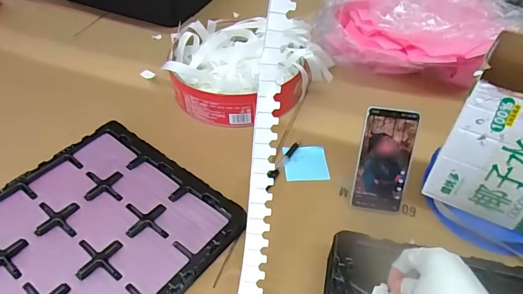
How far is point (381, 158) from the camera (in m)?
0.581
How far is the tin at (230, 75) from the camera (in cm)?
79.3
